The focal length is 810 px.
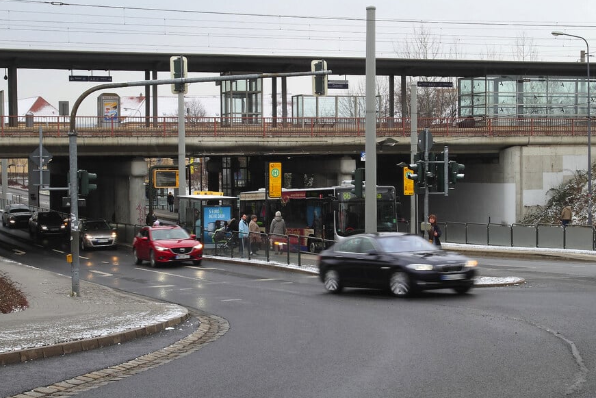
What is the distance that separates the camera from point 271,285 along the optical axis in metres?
23.0

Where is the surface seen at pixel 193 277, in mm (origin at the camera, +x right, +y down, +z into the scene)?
(-3410, 2558, 26545)

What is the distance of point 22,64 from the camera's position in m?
49.0

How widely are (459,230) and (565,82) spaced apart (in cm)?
1871

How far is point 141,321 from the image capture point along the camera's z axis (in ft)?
46.3

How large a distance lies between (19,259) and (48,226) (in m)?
14.6

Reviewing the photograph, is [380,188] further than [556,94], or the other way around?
[556,94]

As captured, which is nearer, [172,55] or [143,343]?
[143,343]

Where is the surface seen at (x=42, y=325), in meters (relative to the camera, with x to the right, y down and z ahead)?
(-4.31, 2.12, 13.62)

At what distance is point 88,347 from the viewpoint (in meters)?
11.8

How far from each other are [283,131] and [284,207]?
33.0ft

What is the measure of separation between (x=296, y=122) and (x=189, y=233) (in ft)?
40.2

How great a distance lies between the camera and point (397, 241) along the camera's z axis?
18596 mm

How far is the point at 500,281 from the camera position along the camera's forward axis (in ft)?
67.7

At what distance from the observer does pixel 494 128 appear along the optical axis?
160ft

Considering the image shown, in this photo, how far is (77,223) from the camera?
2065 centimetres

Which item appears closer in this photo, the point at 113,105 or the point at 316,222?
the point at 316,222

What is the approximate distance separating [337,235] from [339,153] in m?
15.8

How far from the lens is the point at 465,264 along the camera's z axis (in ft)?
57.3

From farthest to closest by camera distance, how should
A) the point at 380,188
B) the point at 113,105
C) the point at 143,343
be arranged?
the point at 113,105
the point at 380,188
the point at 143,343

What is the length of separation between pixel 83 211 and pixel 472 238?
129 ft

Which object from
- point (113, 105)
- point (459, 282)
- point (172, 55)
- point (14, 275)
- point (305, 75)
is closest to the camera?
point (459, 282)

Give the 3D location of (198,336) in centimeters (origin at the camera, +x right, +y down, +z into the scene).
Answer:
(-163, 224, 1318)
